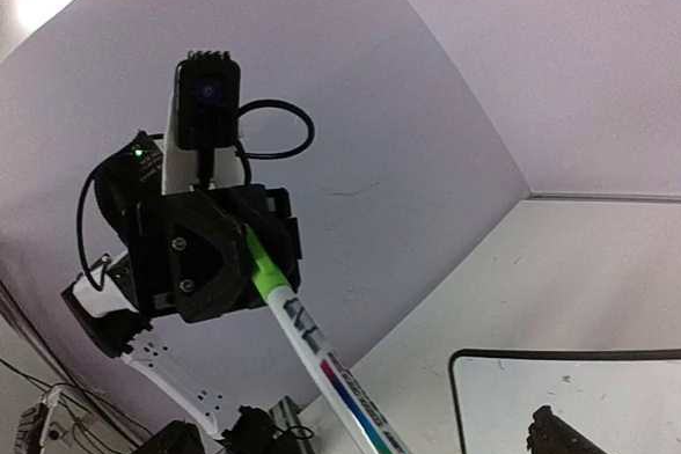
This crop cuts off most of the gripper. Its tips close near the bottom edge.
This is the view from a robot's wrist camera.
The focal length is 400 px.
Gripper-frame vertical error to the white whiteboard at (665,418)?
0.087 meters down.
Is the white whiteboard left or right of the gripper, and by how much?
0.184 meters right.
